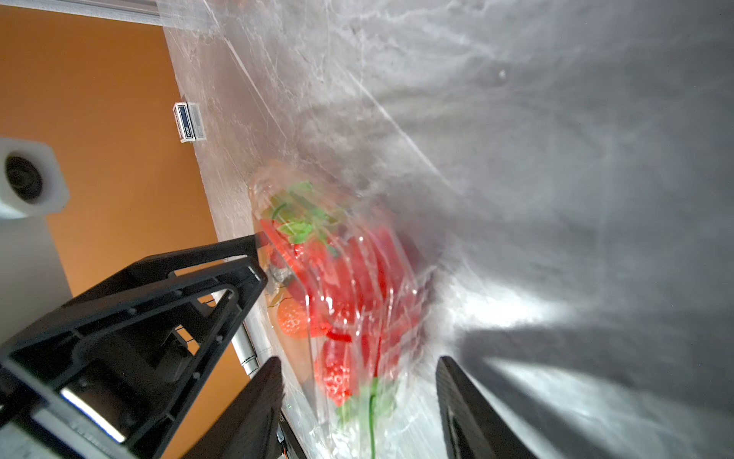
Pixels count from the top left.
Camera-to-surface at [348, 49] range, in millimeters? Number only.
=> 109
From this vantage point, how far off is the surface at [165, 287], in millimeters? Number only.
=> 113
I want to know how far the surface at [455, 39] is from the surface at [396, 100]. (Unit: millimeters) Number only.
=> 27
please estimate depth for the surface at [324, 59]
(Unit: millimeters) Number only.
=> 123
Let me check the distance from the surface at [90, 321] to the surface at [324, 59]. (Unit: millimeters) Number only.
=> 142
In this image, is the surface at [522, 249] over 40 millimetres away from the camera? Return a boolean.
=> true
